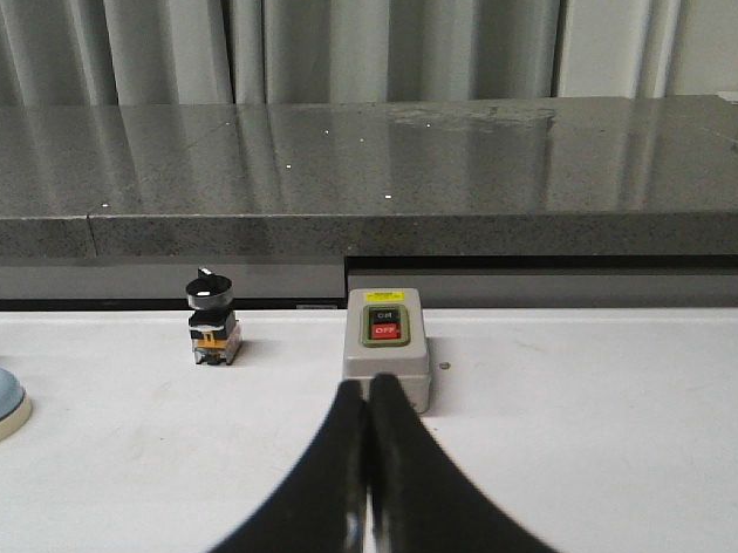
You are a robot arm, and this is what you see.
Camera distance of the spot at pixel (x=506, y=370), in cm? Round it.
About 45cm.
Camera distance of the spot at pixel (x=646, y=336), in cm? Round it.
About 49cm.
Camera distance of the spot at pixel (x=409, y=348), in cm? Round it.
About 39cm.
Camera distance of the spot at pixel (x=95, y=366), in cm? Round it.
About 47cm.
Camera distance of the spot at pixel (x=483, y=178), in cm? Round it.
About 59cm.
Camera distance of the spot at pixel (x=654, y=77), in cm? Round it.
About 102cm.
